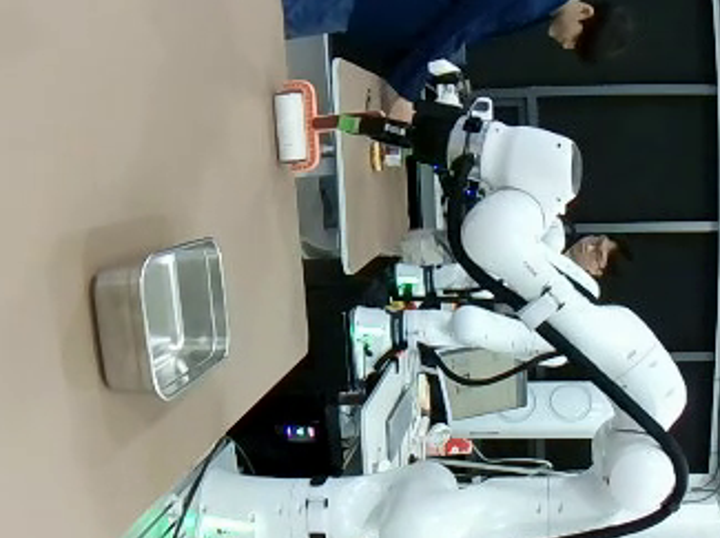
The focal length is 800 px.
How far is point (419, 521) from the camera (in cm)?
107.8
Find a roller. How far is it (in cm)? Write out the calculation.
Location: (295, 100)
Opposite edges: (294, 80), (298, 171)
Size in pixels = sqrt((298 - 294)**2 + (171 - 80)**2) = 91 px
True size ~ 13.8 cm
Depth = focal length * true size / size in pixels = 800 * 13.8 / 91 = 121.3 cm
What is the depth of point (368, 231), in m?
2.423
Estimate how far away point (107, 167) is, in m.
0.670
